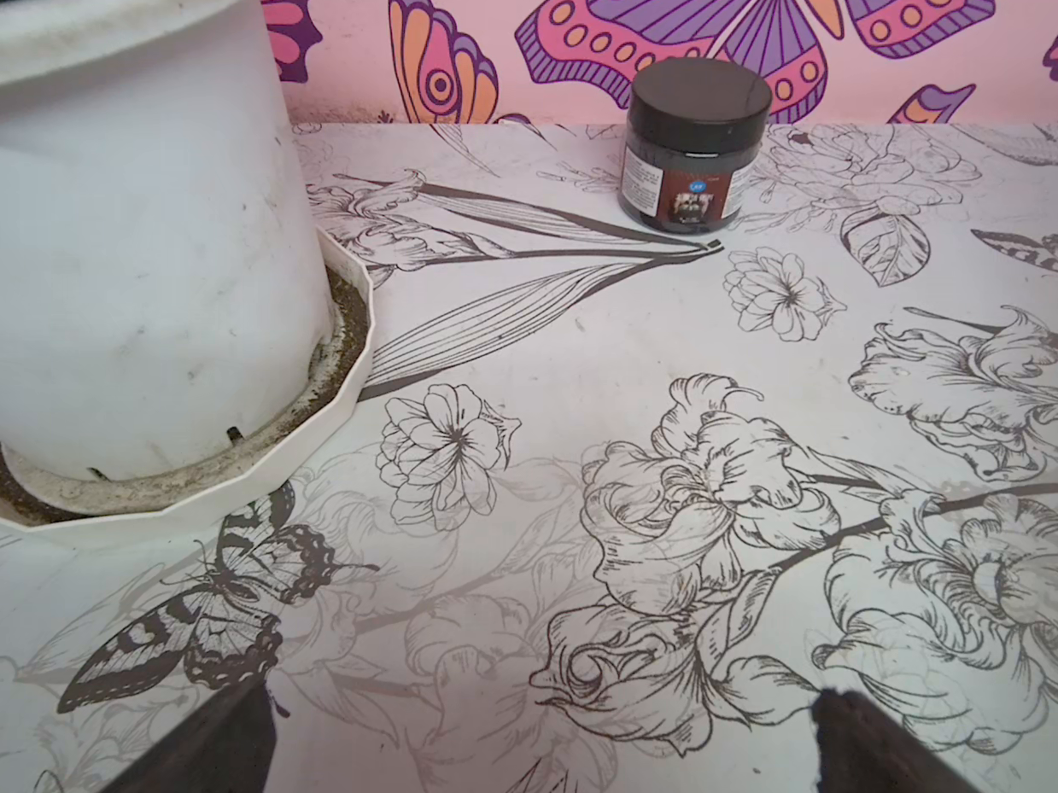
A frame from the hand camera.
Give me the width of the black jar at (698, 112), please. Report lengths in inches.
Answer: About 2.5 inches across.
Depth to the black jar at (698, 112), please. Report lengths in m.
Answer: 0.267 metres.
